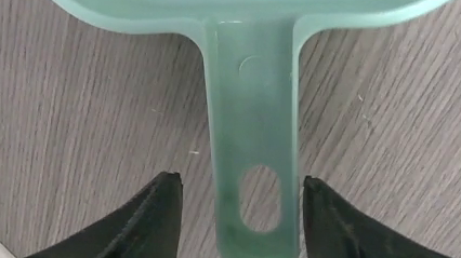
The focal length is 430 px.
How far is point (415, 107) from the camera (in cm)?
15.5
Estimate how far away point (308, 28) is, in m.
0.114
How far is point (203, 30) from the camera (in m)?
0.116
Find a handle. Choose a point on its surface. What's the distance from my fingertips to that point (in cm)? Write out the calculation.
Where the fingertips would meet: at (242, 185), depth: about 14.9 cm
Handle: at (249, 55), depth: about 12.0 cm
Ahead = object depth - fingertip depth = 12.0 - 14.9 = -2.9 cm
Right of the fingertips: about 0.3 cm
Down from the fingertips: about -4.0 cm
Straight-line distance = sqrt(ahead^2 + right^2 + down^2) = sqrt((-2.9)^2 + 0.3^2 + (-4.0)^2) = 4.9 cm
